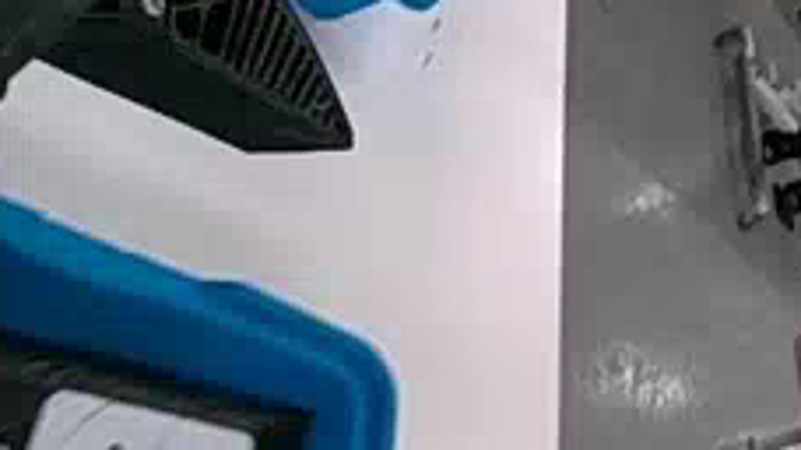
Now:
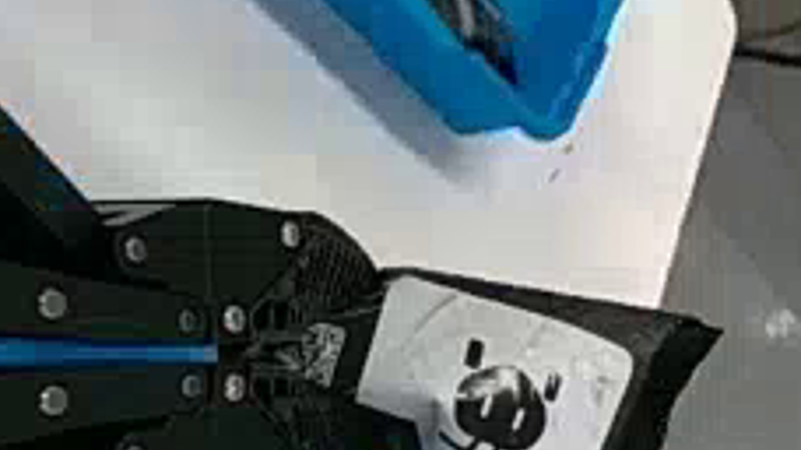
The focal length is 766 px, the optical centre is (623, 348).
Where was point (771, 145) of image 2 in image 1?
[603, 15]
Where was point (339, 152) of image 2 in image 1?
hidden
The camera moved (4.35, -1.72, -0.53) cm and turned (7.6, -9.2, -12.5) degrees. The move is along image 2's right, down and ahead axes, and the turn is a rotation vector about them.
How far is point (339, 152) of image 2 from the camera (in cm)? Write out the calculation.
In image 1: hidden, so can't triangulate
Depth ≈ 42.2 cm
